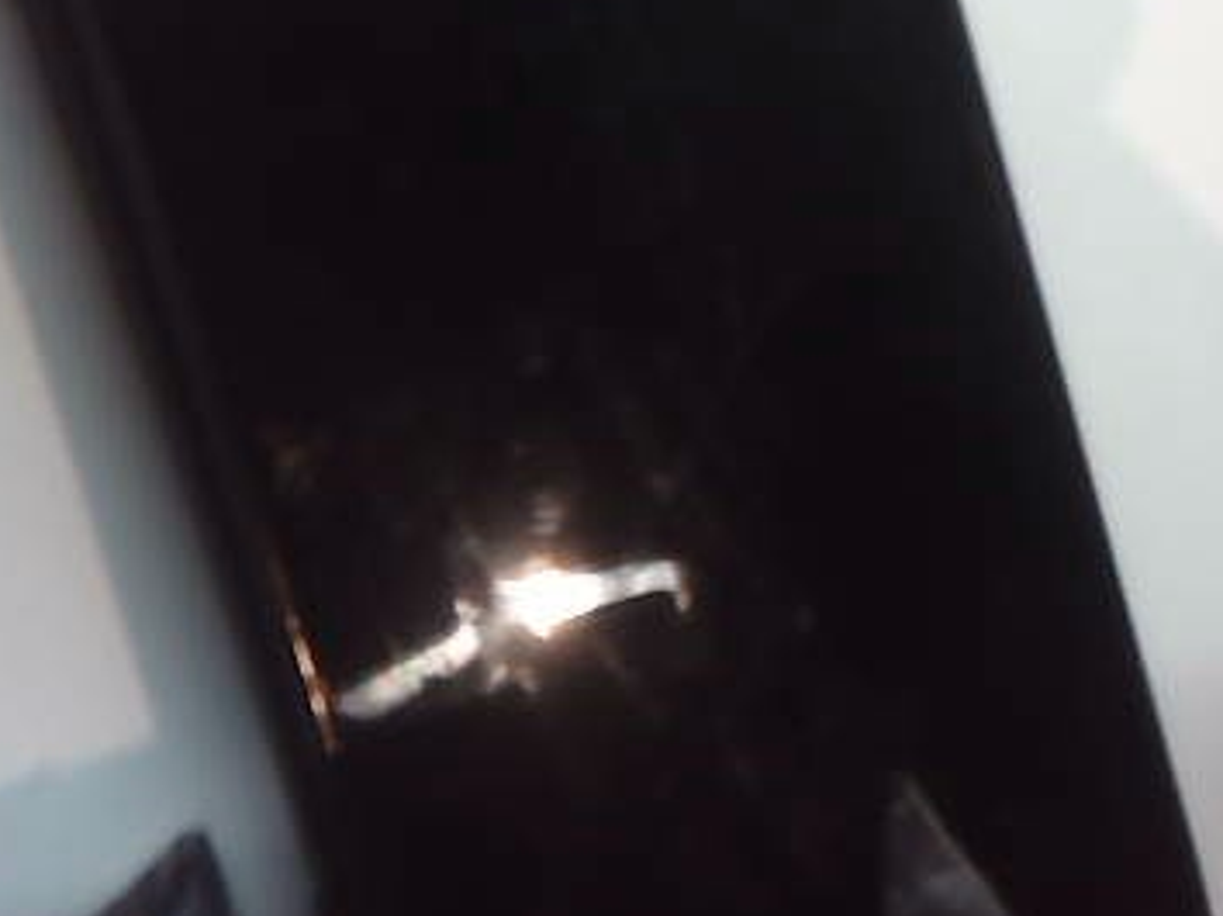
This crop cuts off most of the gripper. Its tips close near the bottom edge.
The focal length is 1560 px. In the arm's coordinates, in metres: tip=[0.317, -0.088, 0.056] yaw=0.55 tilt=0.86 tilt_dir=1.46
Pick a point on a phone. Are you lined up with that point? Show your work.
Phone: at (540, 319)
Going straight down, the gripper lands at: (425, 820)
Gap right in the picture ~ 0.008 m
Gap up in the picture ~ 0.035 m
Picture right, in the arm's axes = (cos(yaw), sin(yaw)) = (cos(0.55), sin(0.55)) = (0.853, 0.523)
Picture up, in the arm's axes = (-sin(yaw), cos(yaw)) = (-0.523, 0.853)
Move = gap right * picture right + gap up * picture up = 0.008 * (0.853, 0.523) + 0.035 * (-0.523, 0.853) = (-0.011, 0.034) m
Target = tip + move = (0.317, -0.088) + (-0.011, 0.034) = (0.306, -0.054) m
Distance to move = sqrt((-0.011)**2 + 0.034**2) = 0.036 m
Lined up (within 0.02 m)? 0.036 >= 0.02, so no
